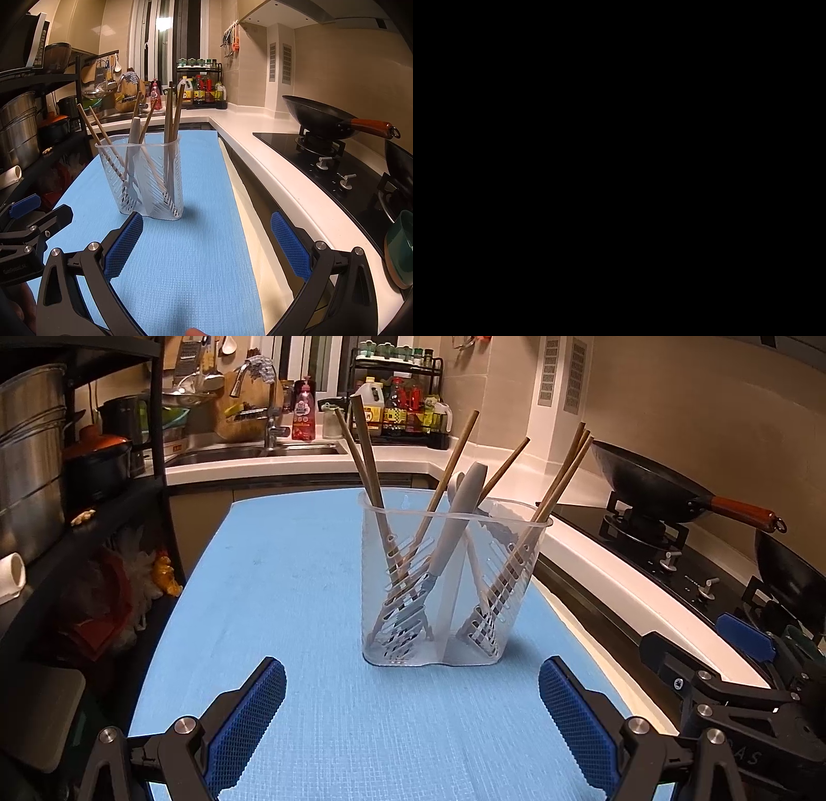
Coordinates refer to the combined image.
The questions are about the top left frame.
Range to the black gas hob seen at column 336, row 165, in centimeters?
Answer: 36.2
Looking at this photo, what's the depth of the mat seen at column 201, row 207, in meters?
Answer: 0.321
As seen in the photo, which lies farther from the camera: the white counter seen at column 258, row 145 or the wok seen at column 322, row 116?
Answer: white counter
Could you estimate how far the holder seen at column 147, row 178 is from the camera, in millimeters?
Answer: 252
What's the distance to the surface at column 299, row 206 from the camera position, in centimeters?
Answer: 23.6
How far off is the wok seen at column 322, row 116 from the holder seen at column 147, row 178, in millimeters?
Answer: 461
